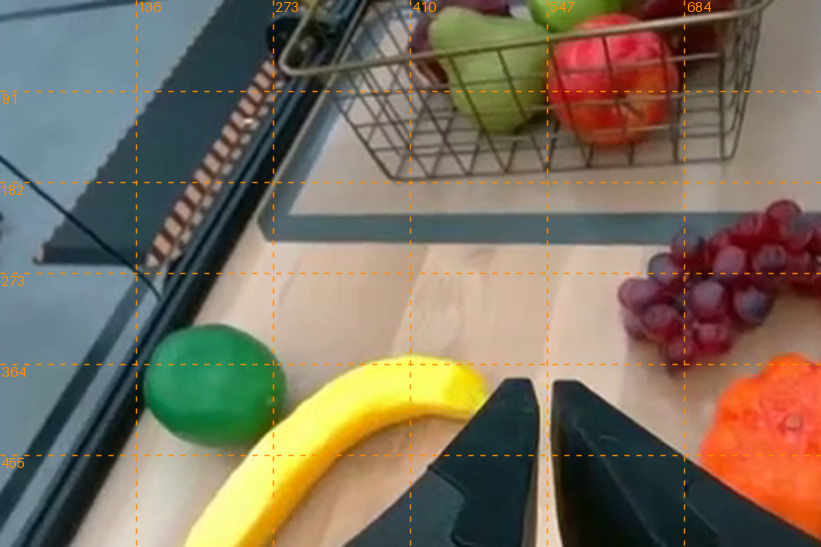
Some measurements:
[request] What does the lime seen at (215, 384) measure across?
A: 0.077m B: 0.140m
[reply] A
